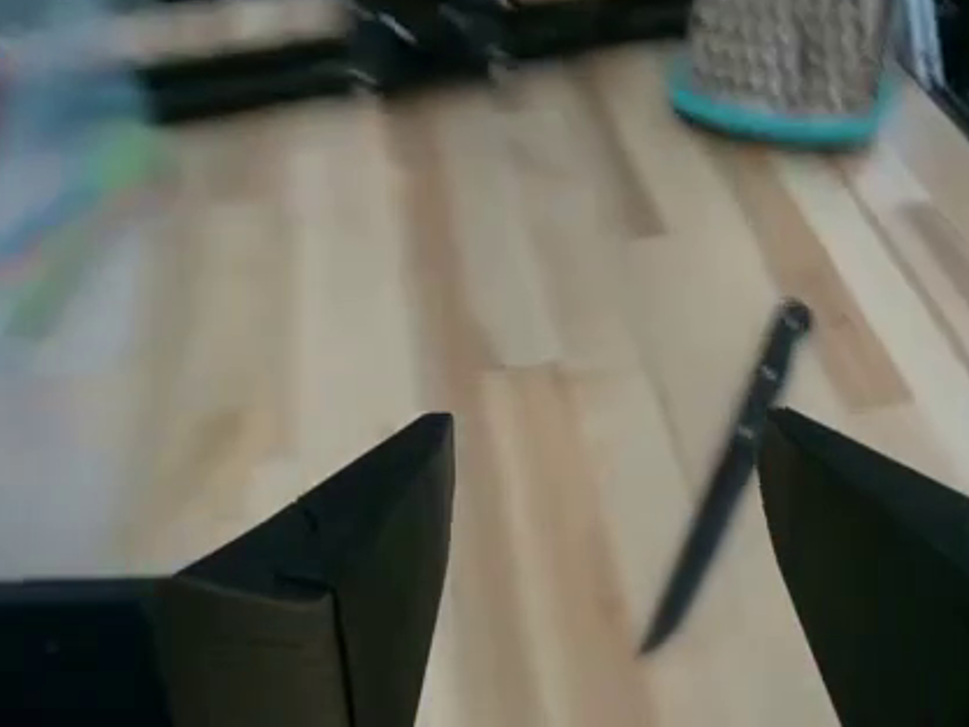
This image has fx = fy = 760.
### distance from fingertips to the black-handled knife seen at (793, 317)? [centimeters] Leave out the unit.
35.4

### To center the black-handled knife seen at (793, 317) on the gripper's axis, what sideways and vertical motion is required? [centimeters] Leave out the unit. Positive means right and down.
13.1, 9.5

